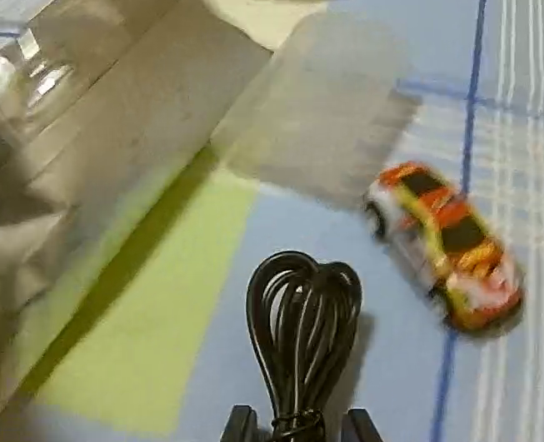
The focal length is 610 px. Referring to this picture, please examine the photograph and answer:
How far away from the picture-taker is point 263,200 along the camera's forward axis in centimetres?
22.7

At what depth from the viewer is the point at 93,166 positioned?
185 millimetres

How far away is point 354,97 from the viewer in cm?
26.0

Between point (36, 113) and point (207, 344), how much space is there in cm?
8.8

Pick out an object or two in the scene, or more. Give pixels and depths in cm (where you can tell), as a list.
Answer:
- toy car (446, 249): 19.1 cm
- coiled black cable (301, 365)

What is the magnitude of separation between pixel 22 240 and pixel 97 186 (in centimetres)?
2.9

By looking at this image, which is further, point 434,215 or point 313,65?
point 313,65

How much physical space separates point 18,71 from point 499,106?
0.639ft

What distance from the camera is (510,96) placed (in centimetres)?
26.3

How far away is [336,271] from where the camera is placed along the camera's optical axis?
0.160m

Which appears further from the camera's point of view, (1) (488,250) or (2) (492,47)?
(2) (492,47)

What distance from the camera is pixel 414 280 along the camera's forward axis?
0.206 m

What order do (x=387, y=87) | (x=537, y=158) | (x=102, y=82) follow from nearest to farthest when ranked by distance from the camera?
(x=102, y=82) → (x=537, y=158) → (x=387, y=87)

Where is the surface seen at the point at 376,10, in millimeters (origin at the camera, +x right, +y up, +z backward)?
(52, 107, -301)

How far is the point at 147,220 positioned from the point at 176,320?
43mm

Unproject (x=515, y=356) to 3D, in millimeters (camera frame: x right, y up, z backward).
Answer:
(79, -43, -187)

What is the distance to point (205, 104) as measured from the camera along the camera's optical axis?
0.213m

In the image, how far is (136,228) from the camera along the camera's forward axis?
221 millimetres
